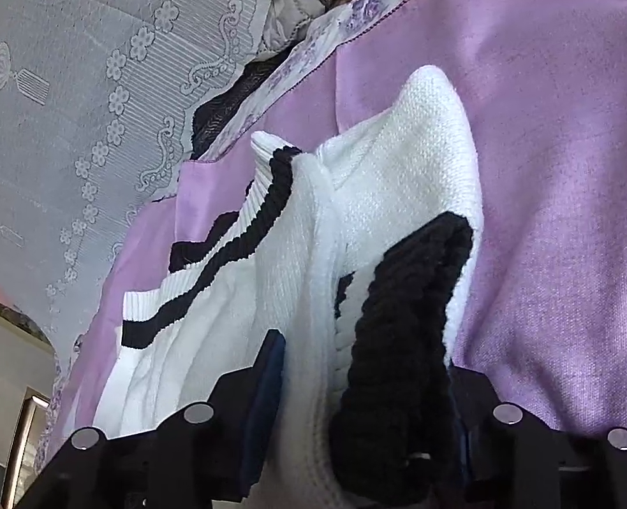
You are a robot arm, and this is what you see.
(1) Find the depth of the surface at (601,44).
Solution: 3.8 inches
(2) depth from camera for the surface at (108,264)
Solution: 32.3 inches
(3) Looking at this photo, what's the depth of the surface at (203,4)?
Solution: 16.7 inches
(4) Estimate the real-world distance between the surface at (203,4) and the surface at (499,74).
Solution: 17.4 inches
